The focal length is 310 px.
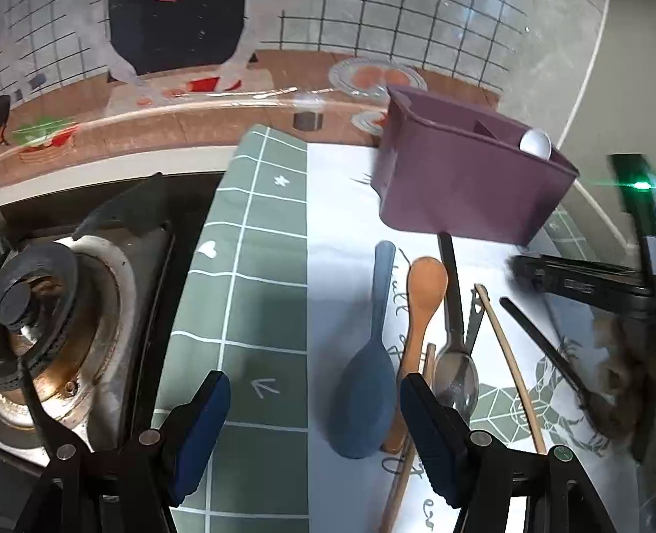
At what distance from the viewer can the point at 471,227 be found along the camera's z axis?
0.857ft

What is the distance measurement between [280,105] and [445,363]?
1.004ft

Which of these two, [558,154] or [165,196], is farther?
[558,154]

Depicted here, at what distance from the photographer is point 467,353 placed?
189mm

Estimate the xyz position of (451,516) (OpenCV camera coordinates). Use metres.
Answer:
(0.071, 0.133, 0.116)

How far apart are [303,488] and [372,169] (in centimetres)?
30.5

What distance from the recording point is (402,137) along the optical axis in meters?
0.211

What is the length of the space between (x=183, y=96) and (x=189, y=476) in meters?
0.367

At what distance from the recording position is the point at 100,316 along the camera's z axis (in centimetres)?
16.2

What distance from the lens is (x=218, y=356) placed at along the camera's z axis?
15.6cm

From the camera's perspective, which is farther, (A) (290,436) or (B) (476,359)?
(B) (476,359)

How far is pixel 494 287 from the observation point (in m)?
0.236

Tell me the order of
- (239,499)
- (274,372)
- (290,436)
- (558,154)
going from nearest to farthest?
(239,499), (290,436), (274,372), (558,154)

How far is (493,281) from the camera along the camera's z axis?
0.240m

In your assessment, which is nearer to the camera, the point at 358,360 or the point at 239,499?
the point at 239,499

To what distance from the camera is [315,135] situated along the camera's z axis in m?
0.343

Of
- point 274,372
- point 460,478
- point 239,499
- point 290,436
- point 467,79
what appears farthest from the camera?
point 467,79

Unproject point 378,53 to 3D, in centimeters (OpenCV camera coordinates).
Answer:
(5.9, -24.0, 28.3)

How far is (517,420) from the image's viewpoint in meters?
0.159

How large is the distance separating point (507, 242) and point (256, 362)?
0.874 ft

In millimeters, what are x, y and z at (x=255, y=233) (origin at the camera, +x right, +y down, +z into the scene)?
(-54, -25, 225)

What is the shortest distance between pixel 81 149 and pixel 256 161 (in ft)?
0.847

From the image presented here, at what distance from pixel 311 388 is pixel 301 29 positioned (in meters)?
0.335
